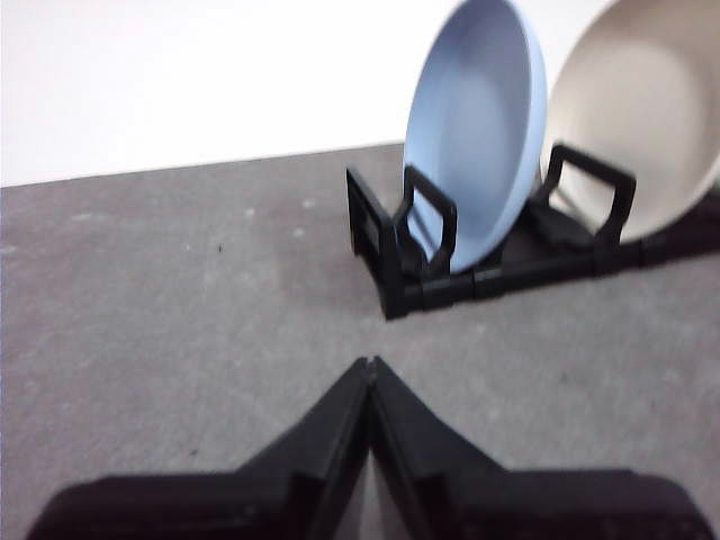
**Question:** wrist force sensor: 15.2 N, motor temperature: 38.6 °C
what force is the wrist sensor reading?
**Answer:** the wrist force sensor reads 15.2 N.

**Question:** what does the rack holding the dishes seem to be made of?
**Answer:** plastic, by the look of it

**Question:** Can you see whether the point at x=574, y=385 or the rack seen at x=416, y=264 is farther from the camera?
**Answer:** the rack seen at x=416, y=264

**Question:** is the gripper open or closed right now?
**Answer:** it looks closed, with the two fingertips meeting in the middle.

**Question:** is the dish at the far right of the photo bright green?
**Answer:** no, it's a cream or beige colour.

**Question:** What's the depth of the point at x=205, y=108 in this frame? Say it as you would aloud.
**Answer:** seventy centimetres

